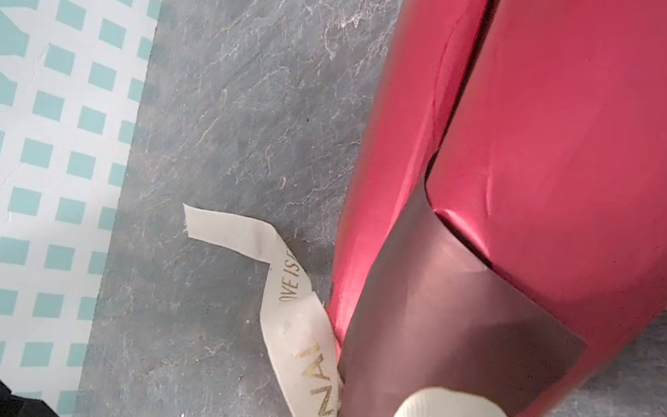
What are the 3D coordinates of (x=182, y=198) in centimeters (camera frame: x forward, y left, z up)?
(45.3, 13.8, 0.8)

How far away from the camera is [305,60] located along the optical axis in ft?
1.073

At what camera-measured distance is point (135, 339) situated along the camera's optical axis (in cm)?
47.3

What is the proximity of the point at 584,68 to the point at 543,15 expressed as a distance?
1.6cm

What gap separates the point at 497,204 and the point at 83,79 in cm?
70.7

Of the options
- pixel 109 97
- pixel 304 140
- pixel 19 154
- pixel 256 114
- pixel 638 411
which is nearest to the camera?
pixel 638 411

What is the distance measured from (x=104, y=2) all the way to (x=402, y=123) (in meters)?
0.686

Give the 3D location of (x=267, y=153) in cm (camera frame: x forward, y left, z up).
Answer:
(34.4, 4.6, 3.7)

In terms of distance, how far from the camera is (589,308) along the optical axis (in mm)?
99

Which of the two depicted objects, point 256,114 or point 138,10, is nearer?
point 256,114

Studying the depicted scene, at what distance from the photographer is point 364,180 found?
0.532 ft

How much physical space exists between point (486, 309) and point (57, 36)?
72.2 cm

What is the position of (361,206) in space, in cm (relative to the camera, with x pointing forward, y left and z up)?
(16.1, -1.1, 0.1)

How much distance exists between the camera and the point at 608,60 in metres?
0.096

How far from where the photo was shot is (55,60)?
0.663 meters

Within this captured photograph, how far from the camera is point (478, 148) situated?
0.350 feet

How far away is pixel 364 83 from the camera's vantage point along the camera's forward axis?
0.884ft

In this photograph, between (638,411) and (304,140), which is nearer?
(638,411)

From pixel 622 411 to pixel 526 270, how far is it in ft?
0.236

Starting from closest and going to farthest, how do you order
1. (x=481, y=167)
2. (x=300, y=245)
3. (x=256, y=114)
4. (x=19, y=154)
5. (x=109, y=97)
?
(x=481, y=167) → (x=300, y=245) → (x=256, y=114) → (x=19, y=154) → (x=109, y=97)

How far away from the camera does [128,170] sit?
61.8 cm

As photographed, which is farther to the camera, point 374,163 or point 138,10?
point 138,10
